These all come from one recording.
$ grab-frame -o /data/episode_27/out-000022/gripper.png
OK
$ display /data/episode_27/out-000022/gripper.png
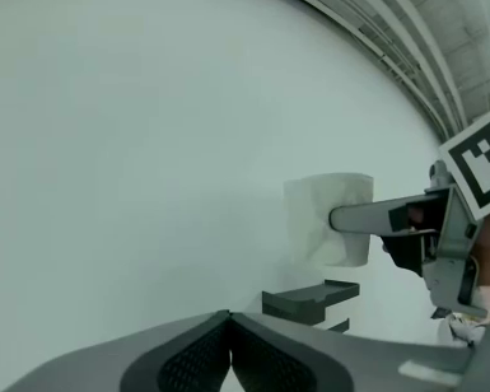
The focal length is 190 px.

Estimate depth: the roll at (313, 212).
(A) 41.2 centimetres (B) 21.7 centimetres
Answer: (B)
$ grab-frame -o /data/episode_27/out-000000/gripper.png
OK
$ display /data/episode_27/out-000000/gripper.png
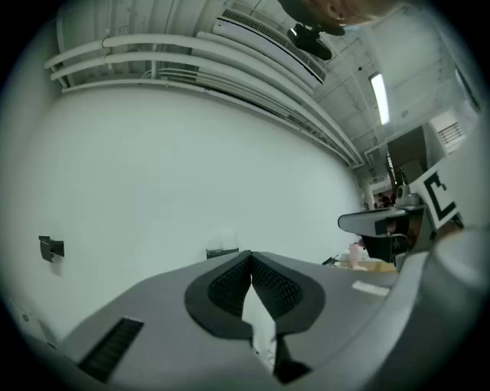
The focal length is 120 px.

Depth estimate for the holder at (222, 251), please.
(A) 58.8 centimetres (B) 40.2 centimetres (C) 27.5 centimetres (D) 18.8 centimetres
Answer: (A)
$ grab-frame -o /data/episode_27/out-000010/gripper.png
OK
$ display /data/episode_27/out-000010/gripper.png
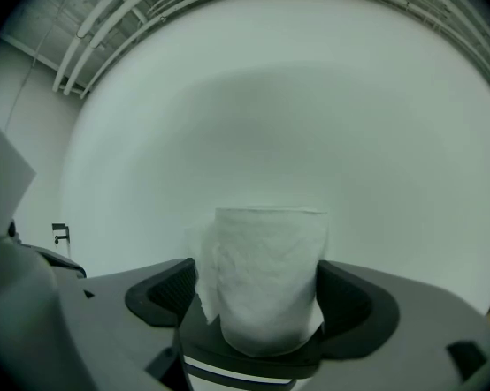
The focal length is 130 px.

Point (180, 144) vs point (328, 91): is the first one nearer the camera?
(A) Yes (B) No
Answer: (B)
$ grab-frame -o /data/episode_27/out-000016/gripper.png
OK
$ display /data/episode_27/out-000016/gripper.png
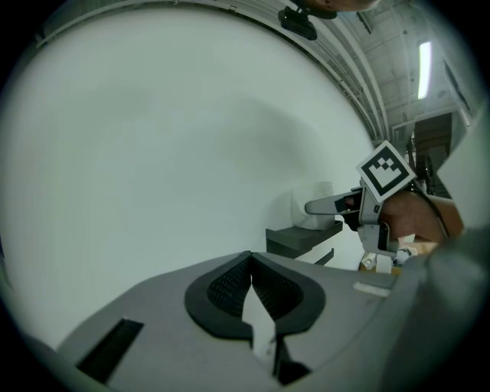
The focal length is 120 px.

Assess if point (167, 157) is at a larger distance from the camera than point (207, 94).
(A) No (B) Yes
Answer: (A)
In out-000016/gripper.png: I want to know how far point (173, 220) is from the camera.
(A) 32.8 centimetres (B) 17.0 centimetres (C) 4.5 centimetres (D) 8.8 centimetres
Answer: (B)
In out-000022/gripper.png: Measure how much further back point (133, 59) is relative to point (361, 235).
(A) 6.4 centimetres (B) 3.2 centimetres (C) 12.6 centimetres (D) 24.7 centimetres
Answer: (C)
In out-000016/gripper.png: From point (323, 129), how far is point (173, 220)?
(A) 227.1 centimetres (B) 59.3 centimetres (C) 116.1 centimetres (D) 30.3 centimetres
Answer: (B)
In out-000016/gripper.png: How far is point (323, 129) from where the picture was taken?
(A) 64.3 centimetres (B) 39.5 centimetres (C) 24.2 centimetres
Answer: (B)
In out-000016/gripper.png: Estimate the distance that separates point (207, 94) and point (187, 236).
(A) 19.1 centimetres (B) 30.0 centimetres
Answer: (B)
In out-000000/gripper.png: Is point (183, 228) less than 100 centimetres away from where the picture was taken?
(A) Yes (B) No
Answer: (A)
